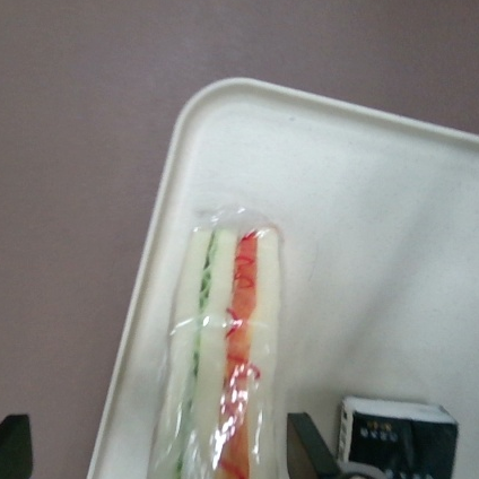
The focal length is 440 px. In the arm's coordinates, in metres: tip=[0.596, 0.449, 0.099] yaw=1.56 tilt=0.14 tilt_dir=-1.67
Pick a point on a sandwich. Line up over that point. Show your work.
Sandwich: pixel (225, 380)
Going straight down, the gripper lands at: (179, 381)
Gap right in the picture ≈ 0.020 m
Gap up in the picture ≈ 0.001 m
Picture right, in the arm's axes = (cos(yaw), sin(yaw)) = (cos(1.56), sin(1.56)) = (0.011, 1.000)
Picture up, in the arm's axes = (-sin(yaw), cos(yaw)) = (-1.000, 0.011)
Move = gap right · picture right + gap up · picture up = 0.020 · (0.011, 1.000) + 0.001 · (-1.000, 0.011) = (-0.001, 0.020) m
Target = tip + move = (0.596, 0.449) + (-0.001, 0.020) = (0.595, 0.469) m
Distance to move = √((-0.001)² + 0.020²) = 0.02002 m
Lined up before the move (within 0.02 m)? 0.02002 ≥ 0.02, so no
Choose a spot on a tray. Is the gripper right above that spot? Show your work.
Tray: pixel (366, 223)
Going straight down, the gripper lands at: (179, 381)
Gap right in the picture ≈ 0.093 m
Gap up in the picture ≈ 0.066 m
Picture right, in the arm's axes = (cos(yaw), sin(yaw)) = (cos(1.56), sin(1.56)) = (0.011, 1.000)
Picture up, in the arm's axes = (-sin(yaw), cos(yaw)) = (-1.000, 0.011)
Move = gap right · picture right + gap up · picture up = 0.093 · (0.011, 1.000) + 0.066 · (-1.000, 0.011) = (-0.065, 0.094) m
Target = tip + move = (0.596, 0.449) + (-0.065, 0.094) = (0.531, 0.543) m
Distance to move = √((-0.065)² + 0.094²) = 0.114 m
Lined up (within 0.02 m)? 0.114 ≥ 0.02, so no
